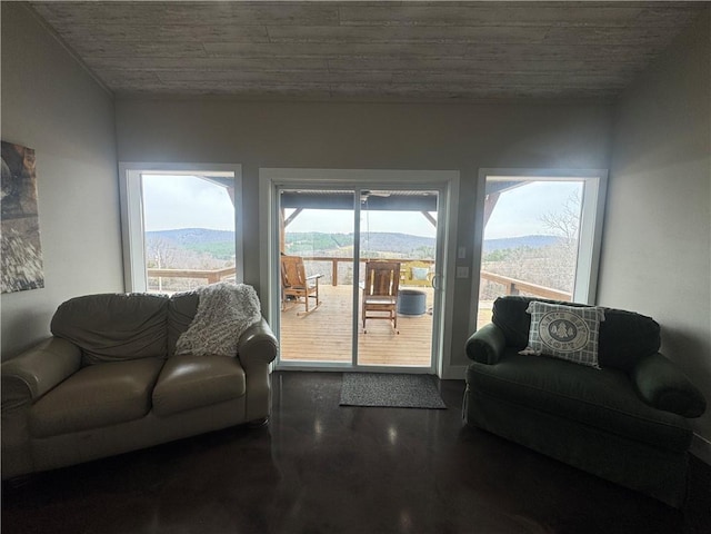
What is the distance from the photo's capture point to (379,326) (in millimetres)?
3229

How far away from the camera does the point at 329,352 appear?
126 inches

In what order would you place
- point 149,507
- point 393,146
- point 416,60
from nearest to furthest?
point 149,507 → point 416,60 → point 393,146

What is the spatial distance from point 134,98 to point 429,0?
259 cm

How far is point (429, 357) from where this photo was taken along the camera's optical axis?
316cm

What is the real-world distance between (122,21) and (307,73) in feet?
4.20

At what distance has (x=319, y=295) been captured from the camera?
3162 millimetres

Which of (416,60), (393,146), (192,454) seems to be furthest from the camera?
(393,146)

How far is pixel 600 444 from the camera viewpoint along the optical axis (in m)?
1.75

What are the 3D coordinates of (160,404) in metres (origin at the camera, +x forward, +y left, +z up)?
(1.83, 1.17, -0.82)

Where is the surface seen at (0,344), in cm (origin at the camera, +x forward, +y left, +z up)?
(190, 221, -48)

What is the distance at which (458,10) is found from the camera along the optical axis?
197 cm

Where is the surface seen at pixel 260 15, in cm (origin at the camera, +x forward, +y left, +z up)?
(203, 63, 168)

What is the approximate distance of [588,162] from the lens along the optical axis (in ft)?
9.02

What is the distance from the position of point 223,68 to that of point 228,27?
383 millimetres

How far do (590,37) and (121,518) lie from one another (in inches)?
159

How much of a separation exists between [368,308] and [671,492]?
2289 mm

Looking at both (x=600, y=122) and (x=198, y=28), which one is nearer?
(x=198, y=28)

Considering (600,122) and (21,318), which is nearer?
(21,318)

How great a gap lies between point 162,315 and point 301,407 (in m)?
1.32

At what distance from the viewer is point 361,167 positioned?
281 cm

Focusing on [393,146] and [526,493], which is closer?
[526,493]

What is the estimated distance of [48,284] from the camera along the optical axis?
2.21 metres
